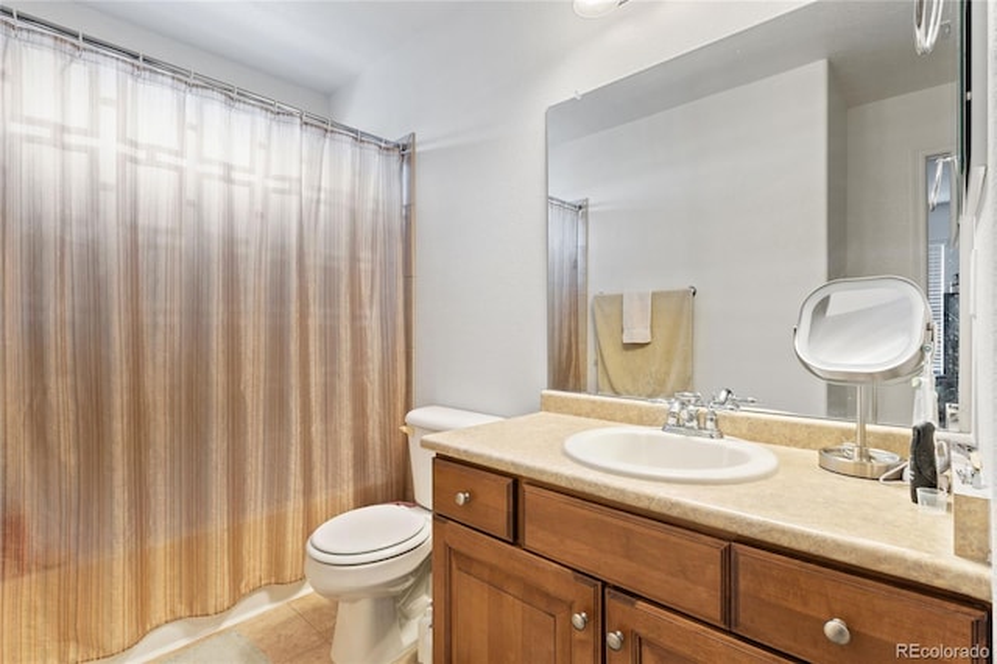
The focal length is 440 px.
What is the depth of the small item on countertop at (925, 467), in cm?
73.5
